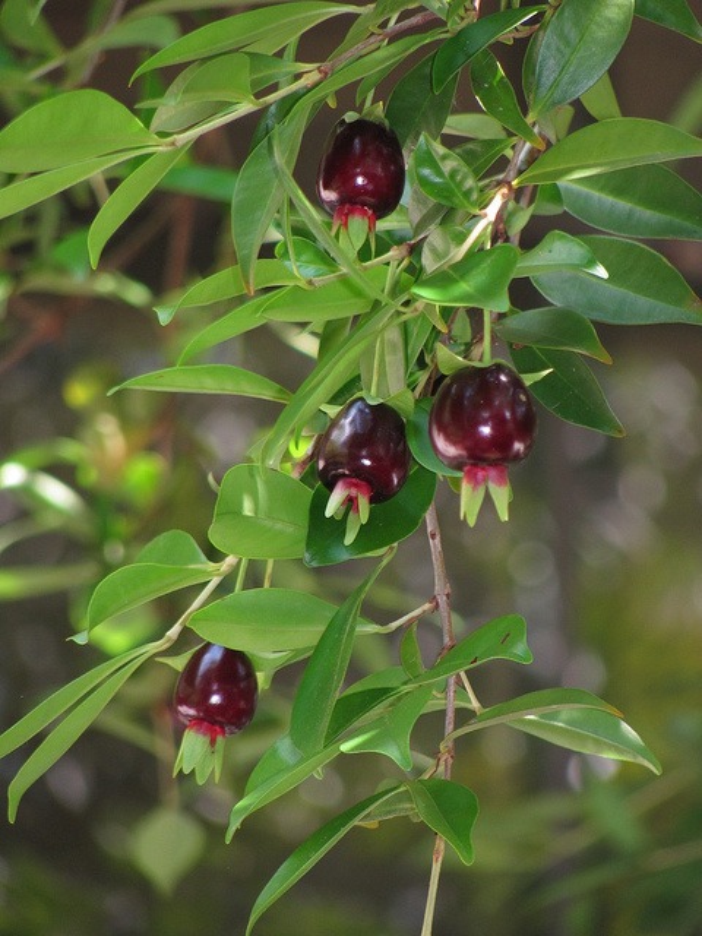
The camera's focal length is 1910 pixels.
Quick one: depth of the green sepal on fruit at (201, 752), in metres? 0.434
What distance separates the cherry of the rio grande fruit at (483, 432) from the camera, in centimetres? 36.9
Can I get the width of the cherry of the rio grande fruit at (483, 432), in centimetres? 2.1
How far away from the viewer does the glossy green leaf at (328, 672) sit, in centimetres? 38.7
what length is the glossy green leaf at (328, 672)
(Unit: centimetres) 4.3
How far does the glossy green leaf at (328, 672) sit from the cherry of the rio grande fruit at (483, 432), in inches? 2.3
